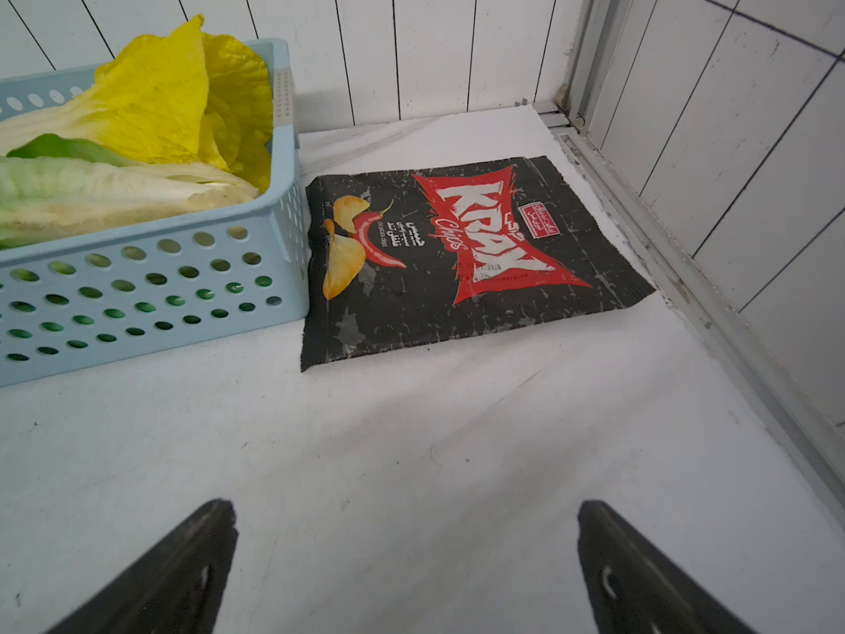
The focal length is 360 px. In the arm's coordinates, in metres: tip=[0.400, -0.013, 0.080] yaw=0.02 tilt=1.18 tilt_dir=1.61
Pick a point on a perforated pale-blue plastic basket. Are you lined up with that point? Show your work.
Perforated pale-blue plastic basket: at (23, 313)
Spot straight below the gripper: (415, 564)
Gap right in the image ≈ -0.180 m
Gap up in the image ≈ 0.084 m
Image right, in the arm's axes = (cos(yaw), sin(yaw)) = (cos(0.02), sin(0.02)) = (1.000, 0.020)
Image up, in the arm's axes = (-sin(yaw), cos(yaw)) = (-0.020, 1.000)
Move = gap right × image right + gap up × image up = -0.180 × (1.000, 0.020) + 0.084 × (-0.020, 1.000) = (-0.182, 0.080) m
New position = tip + move = (0.400, -0.013) + (-0.182, 0.080) = (0.218, 0.067) m
Distance to move = √((-0.182)² + 0.080²) = 0.199 m
Lined up (within 0.02 m)? 0.199 ≥ 0.02, so no
